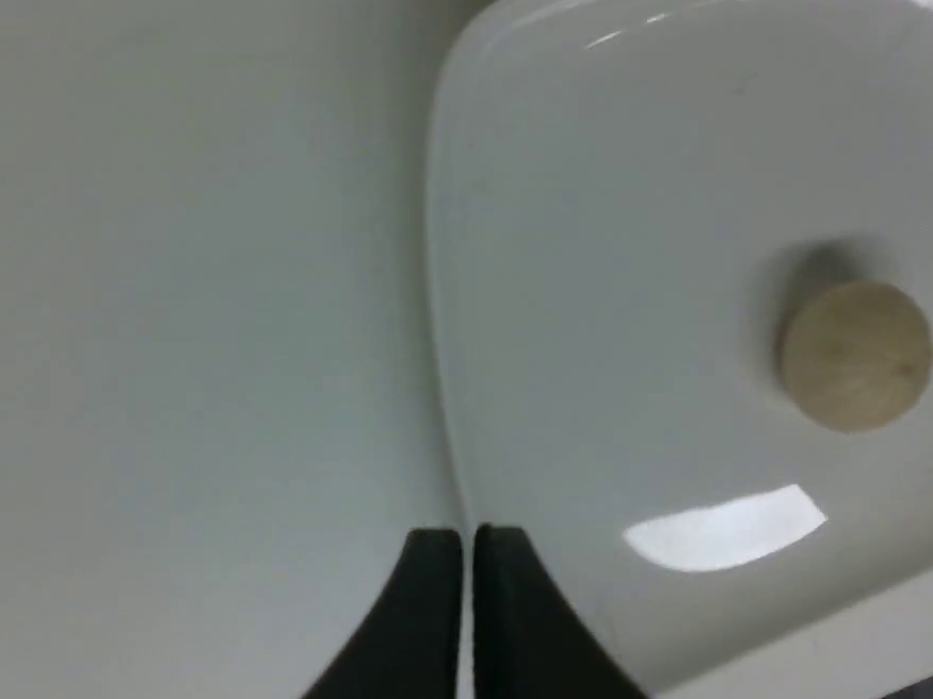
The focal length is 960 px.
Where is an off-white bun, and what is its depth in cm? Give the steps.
Position in the image: (858, 335)
Edge pixels: (797, 403), (919, 308)
Size in pixels = sqrt((919 - 797)^2 + (403 - 308)^2) = 155 px
Real size: about 4.9 cm
Distance = focal length * real size / size in pixels = 960 * 4.9 / 155 = 30.3 cm
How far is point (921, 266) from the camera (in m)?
0.354
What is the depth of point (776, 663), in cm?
36.7
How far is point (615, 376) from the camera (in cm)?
32.2
